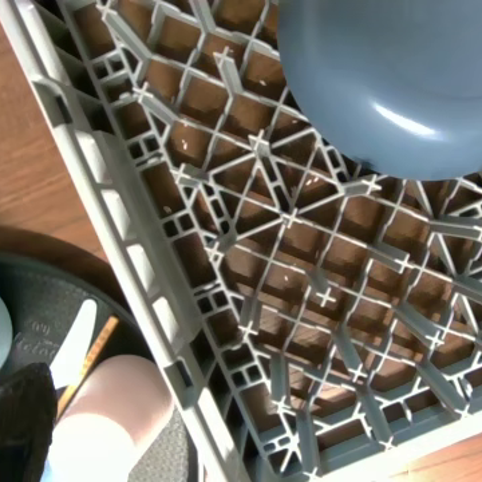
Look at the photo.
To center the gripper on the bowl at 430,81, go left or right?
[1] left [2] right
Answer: [2] right
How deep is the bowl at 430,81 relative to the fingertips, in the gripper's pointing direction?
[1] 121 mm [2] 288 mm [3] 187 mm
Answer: [3] 187 mm
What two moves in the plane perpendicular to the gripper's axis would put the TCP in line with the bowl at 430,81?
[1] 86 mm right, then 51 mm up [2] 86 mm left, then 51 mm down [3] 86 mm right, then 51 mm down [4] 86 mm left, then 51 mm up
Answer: [1] 86 mm right, then 51 mm up
